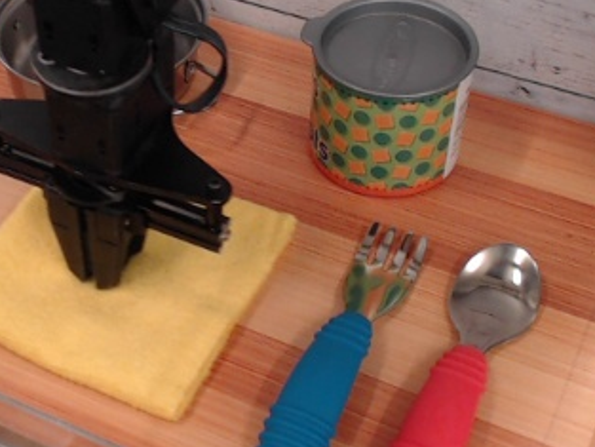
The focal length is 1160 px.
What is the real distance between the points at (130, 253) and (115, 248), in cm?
0.6
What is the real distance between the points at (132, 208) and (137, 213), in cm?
0.6
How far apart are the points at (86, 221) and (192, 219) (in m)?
0.05
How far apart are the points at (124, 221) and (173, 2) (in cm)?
8.3
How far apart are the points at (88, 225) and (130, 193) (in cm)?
3.7
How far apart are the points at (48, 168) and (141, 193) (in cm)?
3.9
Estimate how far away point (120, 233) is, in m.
0.42
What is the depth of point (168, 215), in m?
0.42
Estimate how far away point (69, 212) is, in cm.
43.1
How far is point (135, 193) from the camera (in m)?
0.42
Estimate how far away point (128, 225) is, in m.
0.42
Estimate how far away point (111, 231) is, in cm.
42.6
